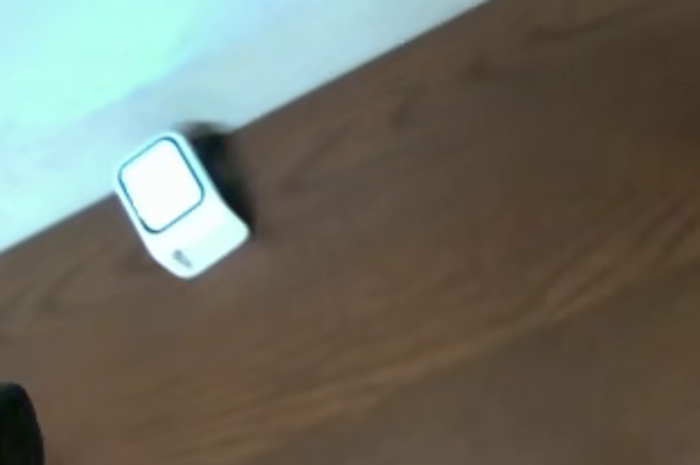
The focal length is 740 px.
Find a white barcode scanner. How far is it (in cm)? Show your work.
Position in the image: (190, 226)
Edges: (138, 153), (214, 262)
Apparent size = sqrt((214 - 138)^2 + (262 - 153)^2) = 133 px
Physical size: about 13.6 cm
Distance from the camera = focal length * physical size / apparent size = 740 * 13.6 / 133 = 75.7 cm
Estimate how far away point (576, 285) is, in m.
0.615
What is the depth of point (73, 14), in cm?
65.0
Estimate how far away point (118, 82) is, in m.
0.728
